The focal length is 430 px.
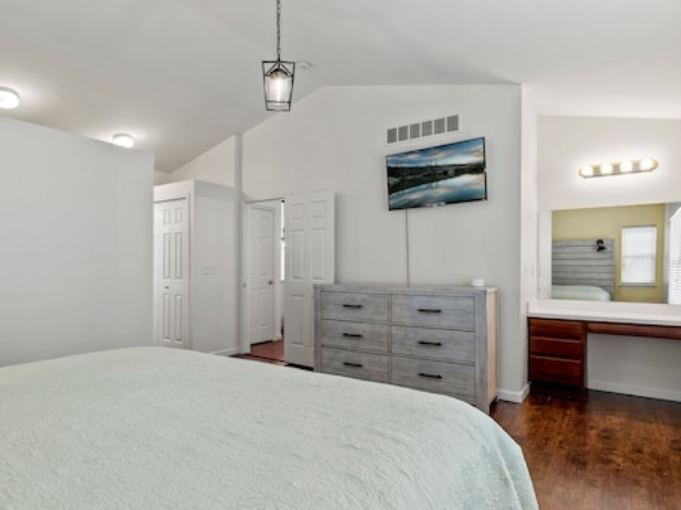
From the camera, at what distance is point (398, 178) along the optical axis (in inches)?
170

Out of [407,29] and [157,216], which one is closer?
[407,29]

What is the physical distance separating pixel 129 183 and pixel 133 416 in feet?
9.31

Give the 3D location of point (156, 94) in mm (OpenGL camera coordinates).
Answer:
(-1907, 1647, -4312)

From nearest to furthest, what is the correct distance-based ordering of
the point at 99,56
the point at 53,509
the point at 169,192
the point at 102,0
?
the point at 53,509 < the point at 102,0 < the point at 99,56 < the point at 169,192

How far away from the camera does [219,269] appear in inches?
209

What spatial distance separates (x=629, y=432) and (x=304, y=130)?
4.09m

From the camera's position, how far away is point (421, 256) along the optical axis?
4.27 metres

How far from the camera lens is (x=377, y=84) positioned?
443 cm

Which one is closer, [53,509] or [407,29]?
[53,509]

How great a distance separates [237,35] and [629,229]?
3.93 metres

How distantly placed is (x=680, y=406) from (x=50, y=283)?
505cm

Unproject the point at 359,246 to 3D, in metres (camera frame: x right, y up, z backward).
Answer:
(0.19, 0.09, -4.61)

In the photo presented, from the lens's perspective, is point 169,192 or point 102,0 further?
point 169,192

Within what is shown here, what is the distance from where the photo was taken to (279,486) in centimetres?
81

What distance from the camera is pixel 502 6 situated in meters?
2.63

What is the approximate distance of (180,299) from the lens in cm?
507

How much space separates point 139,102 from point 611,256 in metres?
4.85

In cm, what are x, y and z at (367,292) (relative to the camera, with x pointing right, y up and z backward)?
(23, -34, -392)

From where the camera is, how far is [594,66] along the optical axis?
3147mm

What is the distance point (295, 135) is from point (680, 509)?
177 inches

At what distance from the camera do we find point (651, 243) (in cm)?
401

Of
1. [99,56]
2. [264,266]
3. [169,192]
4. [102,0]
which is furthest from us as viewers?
[264,266]
